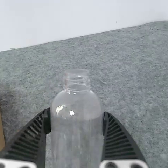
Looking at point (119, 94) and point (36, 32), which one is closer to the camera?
point (119, 94)

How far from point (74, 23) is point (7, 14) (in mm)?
186

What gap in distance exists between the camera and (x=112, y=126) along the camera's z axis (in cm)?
11.3

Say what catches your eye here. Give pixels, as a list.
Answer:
- clear bottle (76, 105)

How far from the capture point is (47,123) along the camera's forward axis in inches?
4.80

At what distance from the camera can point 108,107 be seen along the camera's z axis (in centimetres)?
31.1

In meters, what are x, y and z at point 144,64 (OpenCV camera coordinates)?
(0.151, -0.048, 0.404)

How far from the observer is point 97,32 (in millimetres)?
531

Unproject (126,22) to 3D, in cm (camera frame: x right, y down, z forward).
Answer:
(14.5, -20.8, 54.5)

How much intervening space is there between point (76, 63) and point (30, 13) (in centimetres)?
18.4

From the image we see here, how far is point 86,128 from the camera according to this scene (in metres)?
0.128

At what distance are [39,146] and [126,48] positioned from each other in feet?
1.385

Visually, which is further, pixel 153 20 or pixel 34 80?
pixel 153 20

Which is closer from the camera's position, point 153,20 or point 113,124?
point 113,124

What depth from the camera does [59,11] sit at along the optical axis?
17.62 inches

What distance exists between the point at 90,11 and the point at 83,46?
10.8cm

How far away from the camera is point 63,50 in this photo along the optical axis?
0.460 meters

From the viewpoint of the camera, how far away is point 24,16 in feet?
1.393
